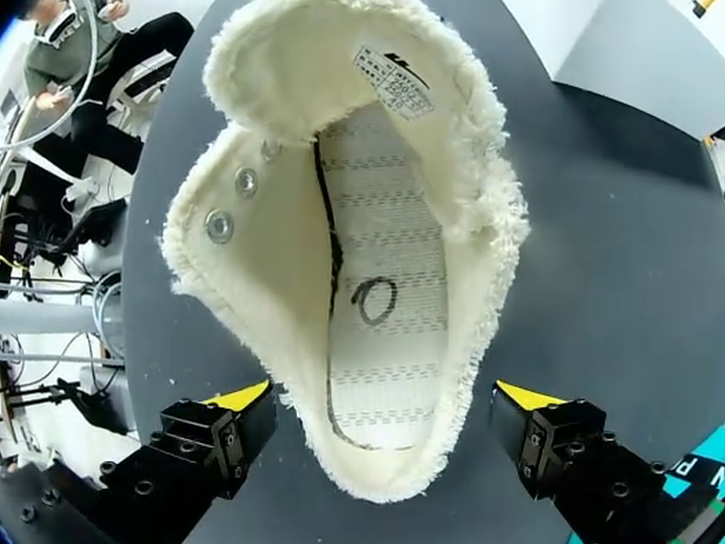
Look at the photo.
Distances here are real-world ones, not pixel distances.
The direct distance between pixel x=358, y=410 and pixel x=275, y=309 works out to eight centimetres.
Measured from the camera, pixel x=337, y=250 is sixteen centimetres away.
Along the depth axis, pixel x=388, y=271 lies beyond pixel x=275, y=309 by five centimetres.
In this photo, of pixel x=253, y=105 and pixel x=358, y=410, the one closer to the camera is pixel x=253, y=105.
